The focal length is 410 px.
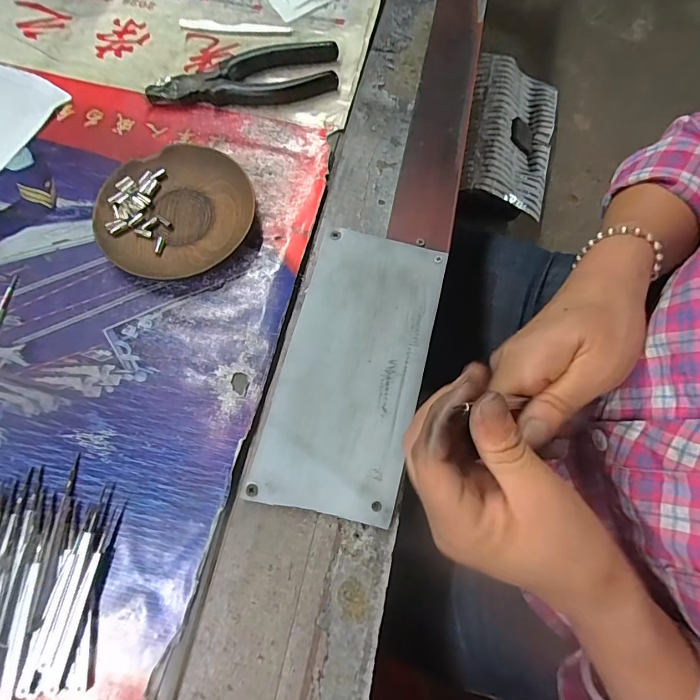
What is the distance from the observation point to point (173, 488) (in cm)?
25.8

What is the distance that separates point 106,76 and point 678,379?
0.494 metres

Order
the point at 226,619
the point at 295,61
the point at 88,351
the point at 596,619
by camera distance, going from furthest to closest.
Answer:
1. the point at 295,61
2. the point at 88,351
3. the point at 226,619
4. the point at 596,619

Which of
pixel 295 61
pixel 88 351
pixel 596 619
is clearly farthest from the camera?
pixel 295 61

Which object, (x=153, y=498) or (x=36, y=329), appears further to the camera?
(x=36, y=329)

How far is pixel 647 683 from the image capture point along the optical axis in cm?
19.8

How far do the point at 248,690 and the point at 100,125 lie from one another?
0.426 meters

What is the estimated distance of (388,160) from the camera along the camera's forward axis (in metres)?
0.342

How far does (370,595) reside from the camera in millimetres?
244

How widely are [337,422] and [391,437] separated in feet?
0.119

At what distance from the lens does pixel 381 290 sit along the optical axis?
298mm

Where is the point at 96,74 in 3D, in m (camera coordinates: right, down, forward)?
(-0.224, -0.243, 0.359)

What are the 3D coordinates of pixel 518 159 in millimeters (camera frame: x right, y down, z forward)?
(425, -479, 1024)

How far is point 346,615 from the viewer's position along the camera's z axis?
0.240 meters

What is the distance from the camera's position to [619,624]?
0.189m

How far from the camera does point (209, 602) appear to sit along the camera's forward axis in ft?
0.789

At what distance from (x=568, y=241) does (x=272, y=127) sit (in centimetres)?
95.8

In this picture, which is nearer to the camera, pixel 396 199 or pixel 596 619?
pixel 596 619

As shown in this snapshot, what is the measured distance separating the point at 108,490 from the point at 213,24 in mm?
409

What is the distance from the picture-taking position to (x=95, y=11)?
38.1cm

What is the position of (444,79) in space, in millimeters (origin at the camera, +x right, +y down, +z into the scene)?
(87, -248, 373)

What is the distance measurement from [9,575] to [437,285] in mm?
318

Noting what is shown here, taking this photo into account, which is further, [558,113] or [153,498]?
[558,113]
